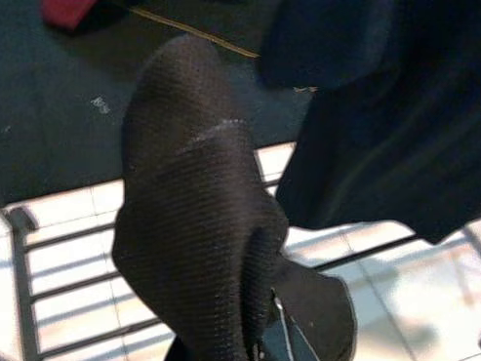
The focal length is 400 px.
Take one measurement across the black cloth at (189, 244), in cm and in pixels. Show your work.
Actual span: about 3.0 cm
Edges: (127, 279), (273, 199)
Apparent span = sqrt((273 - 127)^2 + (279 - 199)^2) = 166 px
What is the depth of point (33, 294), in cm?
76.5
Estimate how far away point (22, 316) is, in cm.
67.9
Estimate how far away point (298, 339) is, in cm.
7.8
